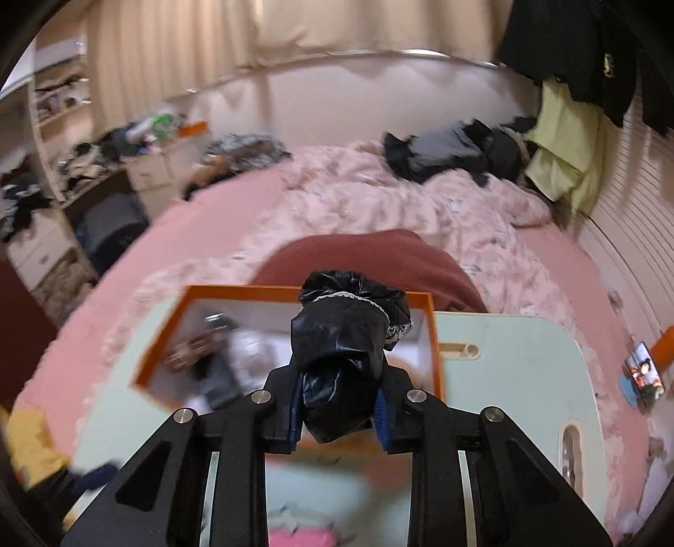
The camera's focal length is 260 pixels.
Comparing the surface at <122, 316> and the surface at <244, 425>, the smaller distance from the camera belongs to the surface at <244, 425>.
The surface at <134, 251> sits 796 millimetres from the camera.
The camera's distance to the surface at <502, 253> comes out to 521 millimetres.
